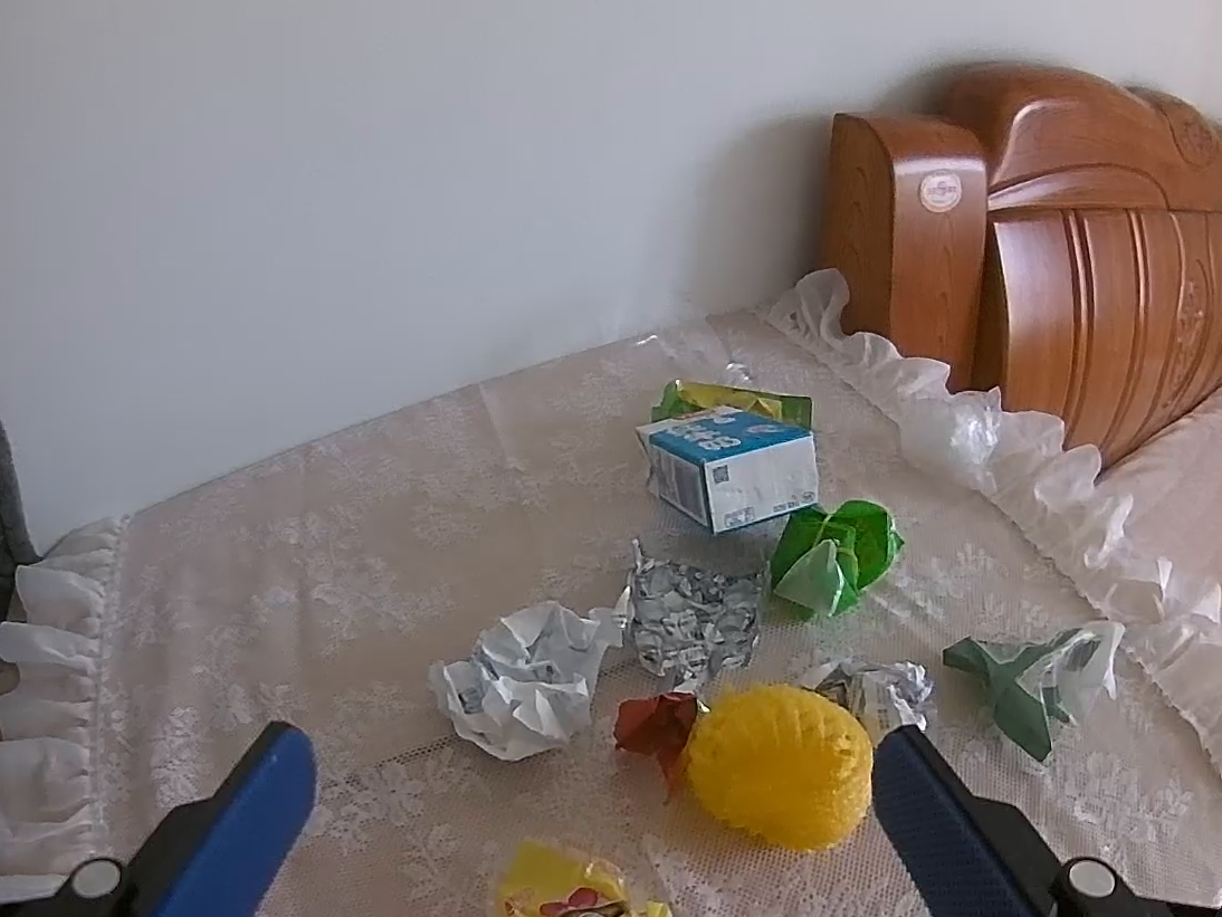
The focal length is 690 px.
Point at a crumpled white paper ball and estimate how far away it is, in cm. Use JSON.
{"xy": [518, 681], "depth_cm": 28.2}
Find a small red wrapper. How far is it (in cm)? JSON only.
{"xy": [656, 724], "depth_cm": 29.4}
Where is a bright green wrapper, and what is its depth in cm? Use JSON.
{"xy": [834, 548], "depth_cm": 29.6}
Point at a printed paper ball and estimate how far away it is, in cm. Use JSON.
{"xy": [872, 691], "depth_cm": 26.4}
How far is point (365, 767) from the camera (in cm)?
30.8
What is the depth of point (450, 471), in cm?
45.9
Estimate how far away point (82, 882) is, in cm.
6.0
